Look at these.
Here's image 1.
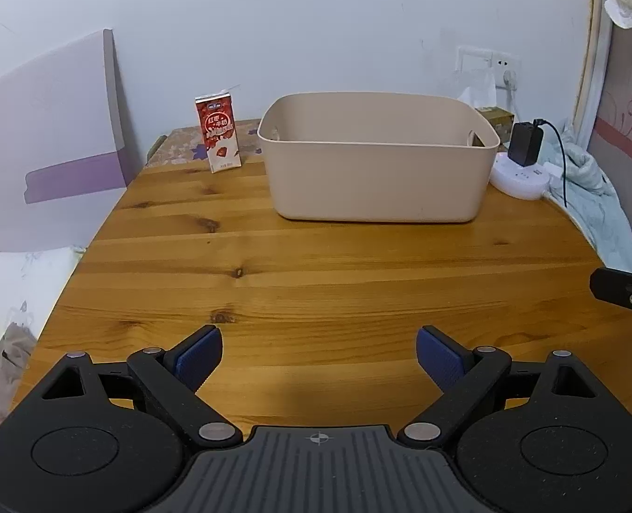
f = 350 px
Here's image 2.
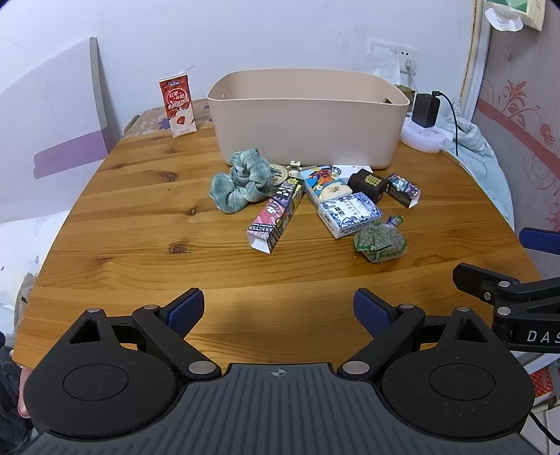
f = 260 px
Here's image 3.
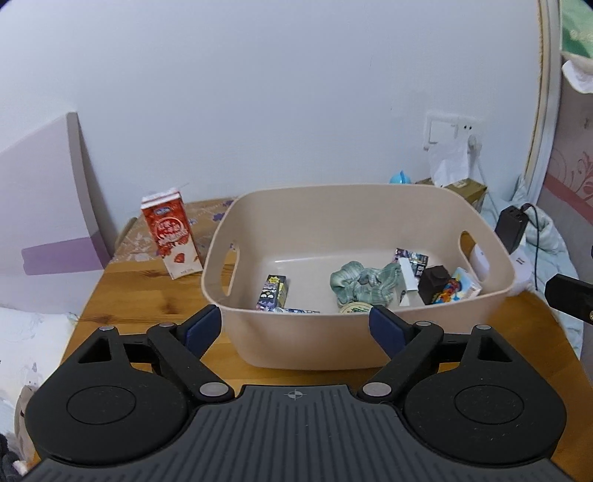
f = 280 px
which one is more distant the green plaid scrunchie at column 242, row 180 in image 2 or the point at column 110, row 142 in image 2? The point at column 110, row 142 in image 2 is further.
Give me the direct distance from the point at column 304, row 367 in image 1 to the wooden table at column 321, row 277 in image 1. My estimate is 111 mm.
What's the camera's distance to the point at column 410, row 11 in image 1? Its depth is about 588 mm.
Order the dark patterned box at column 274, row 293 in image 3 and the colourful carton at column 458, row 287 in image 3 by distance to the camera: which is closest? The closer one is the colourful carton.
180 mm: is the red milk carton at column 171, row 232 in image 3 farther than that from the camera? yes
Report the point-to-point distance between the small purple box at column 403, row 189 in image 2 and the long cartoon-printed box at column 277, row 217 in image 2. 178 mm
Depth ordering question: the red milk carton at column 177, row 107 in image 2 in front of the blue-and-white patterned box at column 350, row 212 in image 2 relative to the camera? no
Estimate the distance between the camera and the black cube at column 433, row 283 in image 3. It's 306 mm away.
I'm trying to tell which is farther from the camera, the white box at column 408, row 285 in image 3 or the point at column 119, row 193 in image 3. The point at column 119, row 193 in image 3 is the more distant one.
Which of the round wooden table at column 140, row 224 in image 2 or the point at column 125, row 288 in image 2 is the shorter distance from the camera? The nearer one is the point at column 125, row 288 in image 2.
